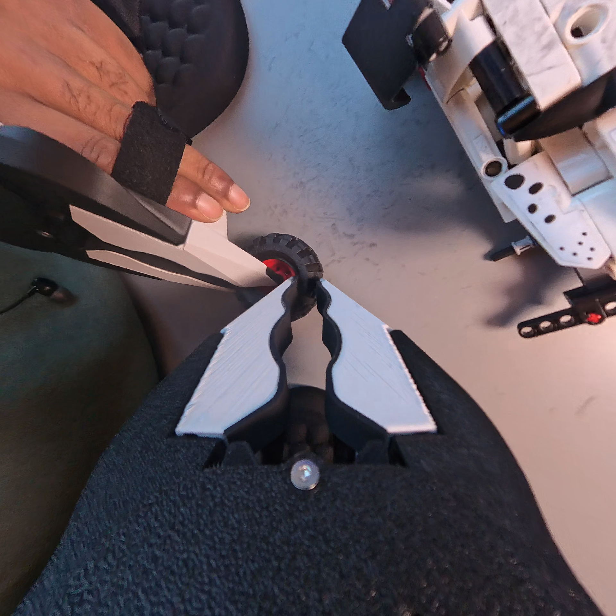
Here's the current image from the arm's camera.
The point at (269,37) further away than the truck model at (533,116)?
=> Yes
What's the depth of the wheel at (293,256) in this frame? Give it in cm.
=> 14.9
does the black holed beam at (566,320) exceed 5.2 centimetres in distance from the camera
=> Yes
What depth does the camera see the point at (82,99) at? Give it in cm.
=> 10.0
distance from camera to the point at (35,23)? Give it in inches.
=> 3.7
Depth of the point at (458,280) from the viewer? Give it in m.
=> 0.153
